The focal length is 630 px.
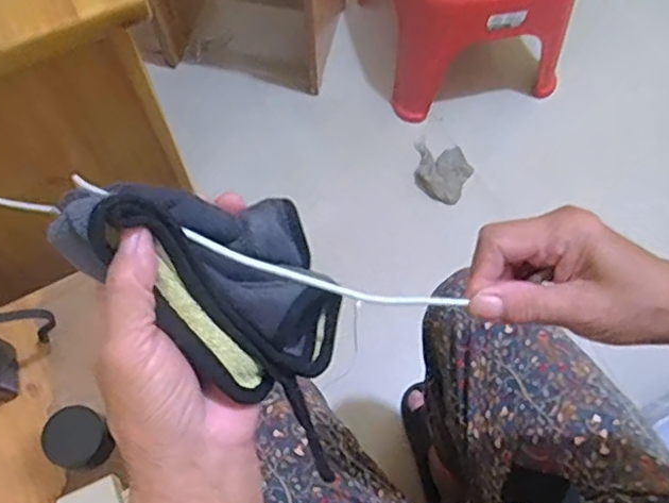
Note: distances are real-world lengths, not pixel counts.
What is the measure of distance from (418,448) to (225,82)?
86.2 centimetres

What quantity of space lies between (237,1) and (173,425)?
1.363m

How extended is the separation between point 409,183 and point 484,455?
779 mm

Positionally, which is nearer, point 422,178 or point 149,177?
point 149,177

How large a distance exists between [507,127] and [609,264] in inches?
44.12

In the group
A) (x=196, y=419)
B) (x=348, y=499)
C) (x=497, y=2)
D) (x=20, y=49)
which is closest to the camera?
(x=196, y=419)

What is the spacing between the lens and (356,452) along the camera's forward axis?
0.584m

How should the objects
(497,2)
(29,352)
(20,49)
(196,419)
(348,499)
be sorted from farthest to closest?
(497,2) → (29,352) → (348,499) → (20,49) → (196,419)

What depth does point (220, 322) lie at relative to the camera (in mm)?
298

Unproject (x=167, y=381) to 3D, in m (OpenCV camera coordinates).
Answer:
(-0.076, 0.059, 0.284)

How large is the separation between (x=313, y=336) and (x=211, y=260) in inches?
3.16

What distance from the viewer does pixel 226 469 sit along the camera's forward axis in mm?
300

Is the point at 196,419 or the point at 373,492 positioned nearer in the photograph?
the point at 196,419

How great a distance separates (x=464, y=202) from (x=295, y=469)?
2.700 feet

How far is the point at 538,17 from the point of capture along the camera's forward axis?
1.184m

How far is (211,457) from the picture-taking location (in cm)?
29.5

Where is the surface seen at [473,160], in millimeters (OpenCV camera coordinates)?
(288, -190, 1302)

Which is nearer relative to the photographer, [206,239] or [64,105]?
[206,239]

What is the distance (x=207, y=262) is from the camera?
0.968 feet

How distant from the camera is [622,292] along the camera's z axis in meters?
0.317

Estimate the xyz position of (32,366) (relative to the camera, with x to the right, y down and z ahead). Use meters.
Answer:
(-0.301, 0.114, 0.623)

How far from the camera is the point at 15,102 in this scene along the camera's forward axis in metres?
0.521

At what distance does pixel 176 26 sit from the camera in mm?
1414
